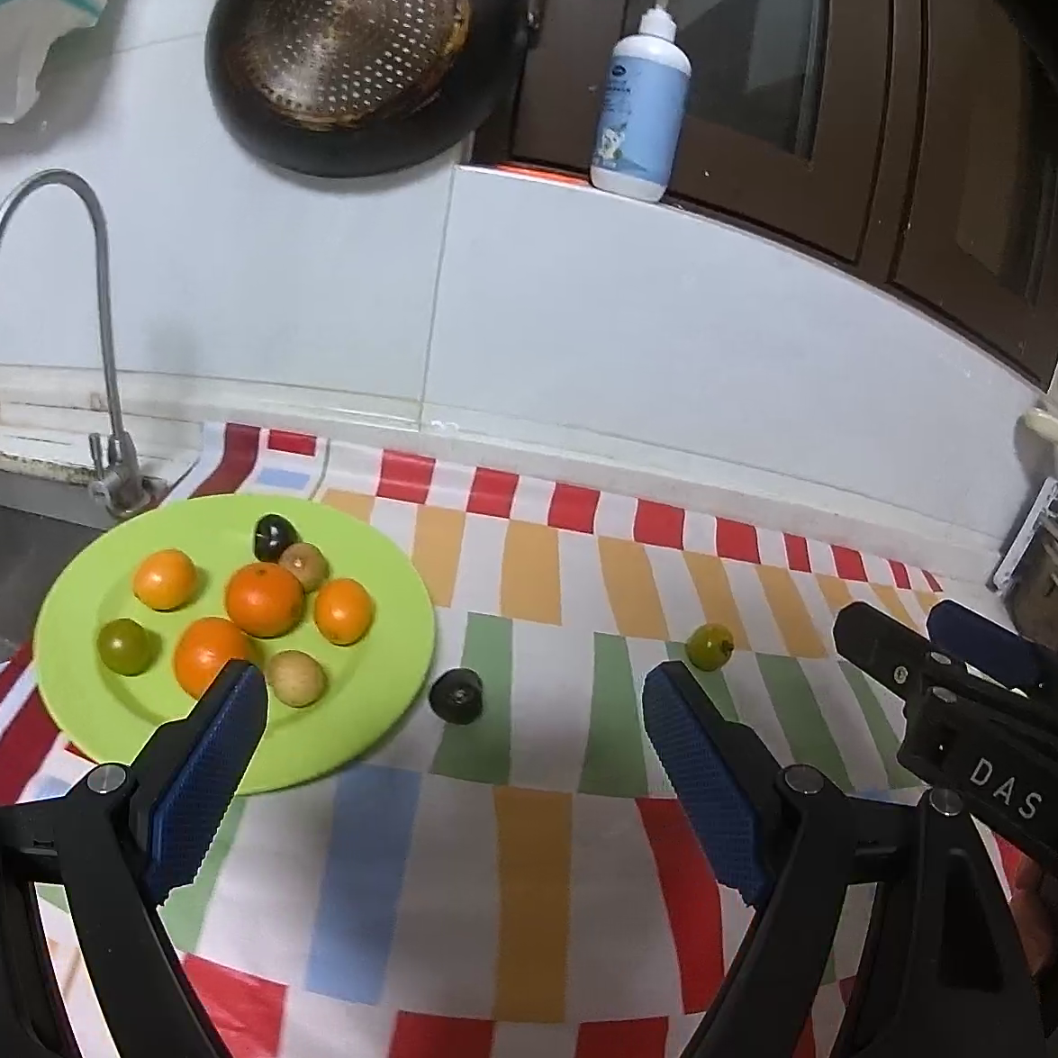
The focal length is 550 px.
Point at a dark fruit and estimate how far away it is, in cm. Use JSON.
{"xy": [457, 693], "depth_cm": 25.0}
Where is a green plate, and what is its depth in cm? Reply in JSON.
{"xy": [390, 673], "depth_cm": 26.0}
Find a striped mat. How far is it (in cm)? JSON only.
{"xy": [534, 818], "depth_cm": 21.8}
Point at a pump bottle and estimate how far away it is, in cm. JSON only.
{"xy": [642, 106], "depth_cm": 29.3}
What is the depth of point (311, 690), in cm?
23.8
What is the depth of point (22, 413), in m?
0.439
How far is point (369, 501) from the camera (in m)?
0.414
